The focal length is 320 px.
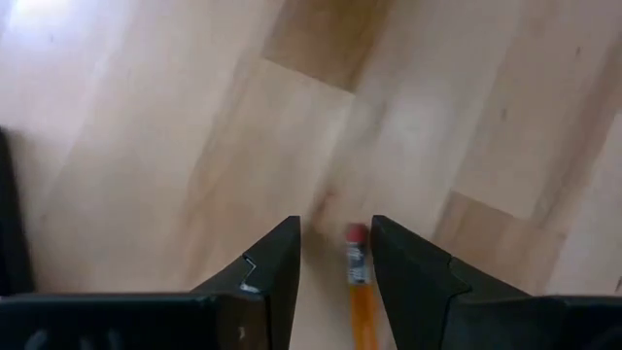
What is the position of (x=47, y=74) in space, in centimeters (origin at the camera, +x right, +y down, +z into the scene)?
(-9.9, -3.9, 11.6)

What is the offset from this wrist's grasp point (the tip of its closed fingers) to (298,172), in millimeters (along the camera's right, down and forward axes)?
(-15, -21, 2)

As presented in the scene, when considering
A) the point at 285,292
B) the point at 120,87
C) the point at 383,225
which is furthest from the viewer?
the point at 120,87

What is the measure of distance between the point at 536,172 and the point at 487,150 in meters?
0.019

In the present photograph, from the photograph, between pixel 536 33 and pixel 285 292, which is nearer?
pixel 285 292

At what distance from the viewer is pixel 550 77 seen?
0.109 meters

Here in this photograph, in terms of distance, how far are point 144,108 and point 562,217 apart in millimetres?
153

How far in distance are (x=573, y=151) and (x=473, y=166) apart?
1.38 inches

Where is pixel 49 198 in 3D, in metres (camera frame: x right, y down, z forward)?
(-0.097, 0.008, 0.115)

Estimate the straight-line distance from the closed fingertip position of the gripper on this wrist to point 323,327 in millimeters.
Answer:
34

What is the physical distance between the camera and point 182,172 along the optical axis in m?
0.113

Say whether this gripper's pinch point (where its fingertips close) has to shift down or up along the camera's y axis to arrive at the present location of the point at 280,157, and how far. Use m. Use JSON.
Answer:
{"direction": "up", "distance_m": 0.027}

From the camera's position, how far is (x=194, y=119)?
11.3cm

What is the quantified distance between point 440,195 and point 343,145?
0.038m

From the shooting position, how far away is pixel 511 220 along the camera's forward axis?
0.108 m

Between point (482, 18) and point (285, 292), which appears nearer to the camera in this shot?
point (285, 292)

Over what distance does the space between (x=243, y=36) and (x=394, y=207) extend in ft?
0.268

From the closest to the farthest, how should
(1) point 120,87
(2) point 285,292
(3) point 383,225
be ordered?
(2) point 285,292, (3) point 383,225, (1) point 120,87

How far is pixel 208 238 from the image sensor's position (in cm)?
11.2

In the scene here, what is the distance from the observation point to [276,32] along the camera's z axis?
11.3 cm

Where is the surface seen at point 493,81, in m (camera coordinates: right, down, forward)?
(0.063, -0.034, 0.110)

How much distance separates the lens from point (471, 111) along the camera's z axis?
11.0 cm

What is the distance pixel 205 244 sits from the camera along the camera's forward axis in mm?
112

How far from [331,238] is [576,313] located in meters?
0.079

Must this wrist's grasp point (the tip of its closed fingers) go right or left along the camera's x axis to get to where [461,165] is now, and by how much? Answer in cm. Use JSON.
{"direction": "right", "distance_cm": 4.2}

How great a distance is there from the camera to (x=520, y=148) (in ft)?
0.357

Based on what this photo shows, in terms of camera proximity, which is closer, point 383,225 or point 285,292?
point 285,292
